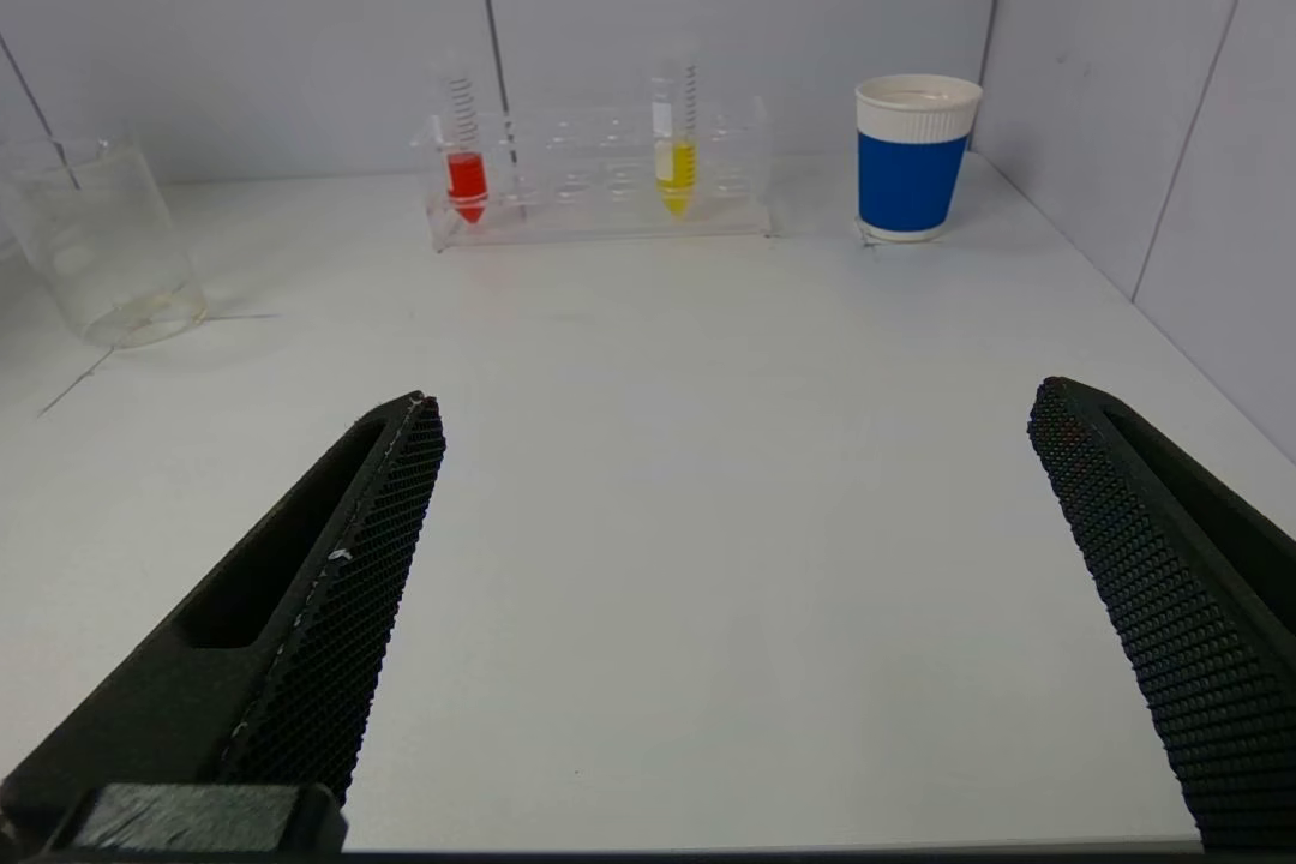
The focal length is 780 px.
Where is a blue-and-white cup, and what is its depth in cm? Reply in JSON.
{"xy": [918, 172], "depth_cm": 48.9}
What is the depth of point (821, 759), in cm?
23.2
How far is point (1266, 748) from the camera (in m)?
0.073
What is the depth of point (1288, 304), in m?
0.334
